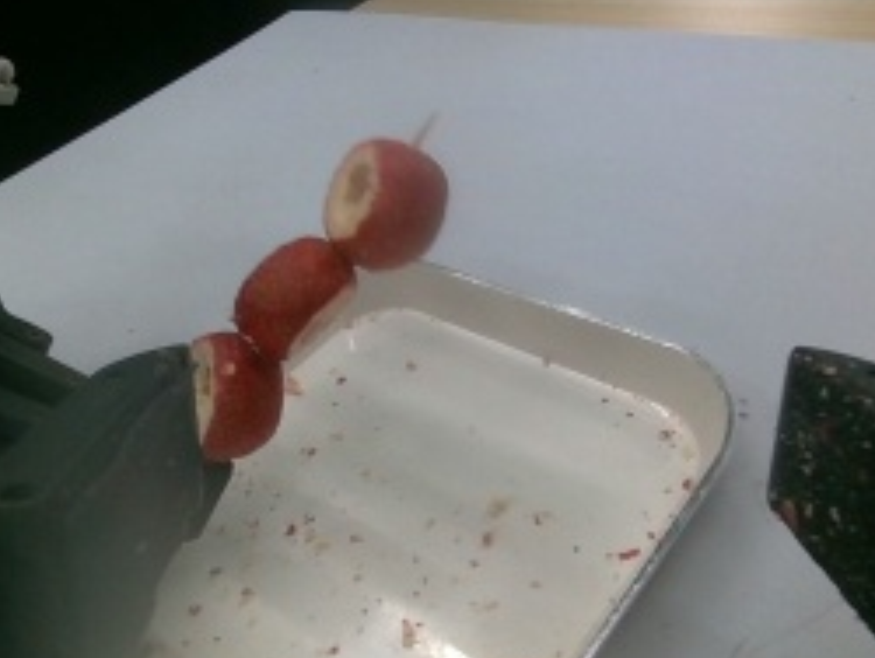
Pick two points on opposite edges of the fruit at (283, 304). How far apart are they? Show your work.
Real span ≈ 2.8 cm
Edges: (251, 337), (338, 251)
Apparent span = √((338 - 251)² + (337 - 251)²) = 122 px
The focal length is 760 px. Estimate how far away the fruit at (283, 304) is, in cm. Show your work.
Distance from the camera = focal length × real span / apparent span = 760 × 2.8 / 122 = 17.4 cm
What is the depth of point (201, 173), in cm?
41.7
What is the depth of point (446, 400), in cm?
23.0
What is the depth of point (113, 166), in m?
0.458
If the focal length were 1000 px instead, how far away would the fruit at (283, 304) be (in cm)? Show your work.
Distance from the camera = focal length × real span / apparent span = 1000 × 2.8 / 122 = 23.0 cm
